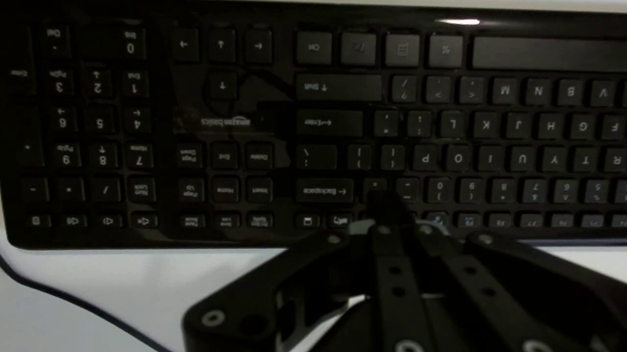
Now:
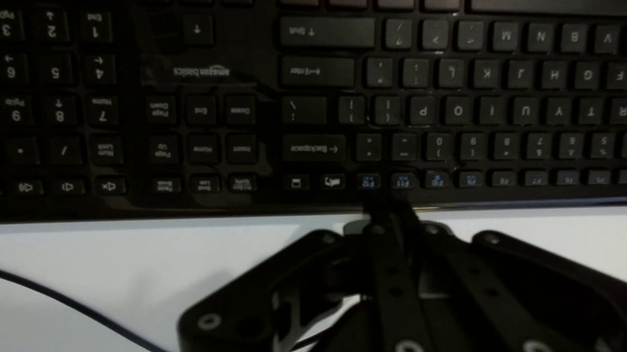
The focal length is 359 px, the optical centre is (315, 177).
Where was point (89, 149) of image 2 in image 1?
[127, 189]
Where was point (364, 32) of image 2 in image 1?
[372, 87]
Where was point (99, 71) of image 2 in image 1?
[137, 122]
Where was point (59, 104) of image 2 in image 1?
[102, 150]
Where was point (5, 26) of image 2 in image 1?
[58, 83]
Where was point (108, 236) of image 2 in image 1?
[140, 259]
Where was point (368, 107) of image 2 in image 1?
[375, 154]
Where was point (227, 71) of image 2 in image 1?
[248, 121]
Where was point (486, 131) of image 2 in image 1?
[484, 177]
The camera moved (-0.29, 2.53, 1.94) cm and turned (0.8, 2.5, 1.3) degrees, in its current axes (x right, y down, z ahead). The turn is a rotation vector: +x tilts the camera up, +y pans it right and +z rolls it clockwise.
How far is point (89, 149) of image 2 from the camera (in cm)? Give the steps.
Same point in image 1: (127, 189)
Lens distortion: small
With the camera's turn undone = (127, 189) rotated by (-0.8, -2.5, -1.3) degrees = (107, 199)
Disparity in y = 199 - 149 = 50 px
Pixels from centre = 199 - 177 = 22 px
Depth = (focal length · move down - pixels from centre · move ahead) / disparity = (359 · 2.53 - 22 · 1.94) / 50 = (908.27 - 42.68) / 50 = 865.59 / 50 = 17.3 cm
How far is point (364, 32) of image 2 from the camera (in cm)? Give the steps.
Same point in image 1: (372, 87)
Lens distortion: small
With the camera's turn undone = (372, 87) rotated by (-0.8, -2.5, -1.3) degrees = (354, 92)
Disparity in y = 92 - 32 = 60 px
Pixels from centre = 92 - 177 = -85 px
Depth = (focal length · move down - pixels from centre · move ahead) / disparity = (359 · 2.53 - (-85) · 1.94) / 60 = (908.27 - (-164.9)) / 60 = 1073.17 / 60 = 17.9 cm
